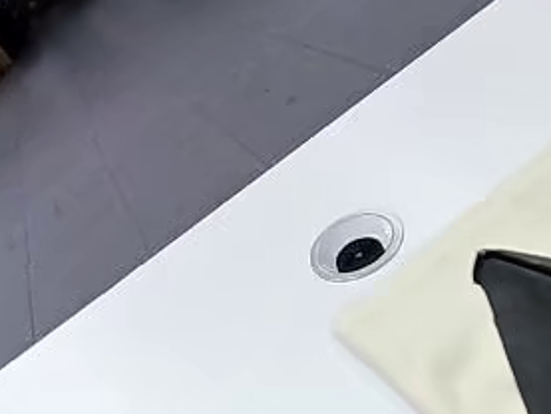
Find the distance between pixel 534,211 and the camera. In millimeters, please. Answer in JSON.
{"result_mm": 382}

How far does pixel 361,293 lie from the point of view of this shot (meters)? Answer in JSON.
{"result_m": 0.402}

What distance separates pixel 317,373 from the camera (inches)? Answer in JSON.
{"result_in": 14.3}

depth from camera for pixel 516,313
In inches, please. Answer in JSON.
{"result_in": 3.6}

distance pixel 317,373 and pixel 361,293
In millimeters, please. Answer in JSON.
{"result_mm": 66}

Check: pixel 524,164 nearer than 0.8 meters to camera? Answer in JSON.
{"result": true}

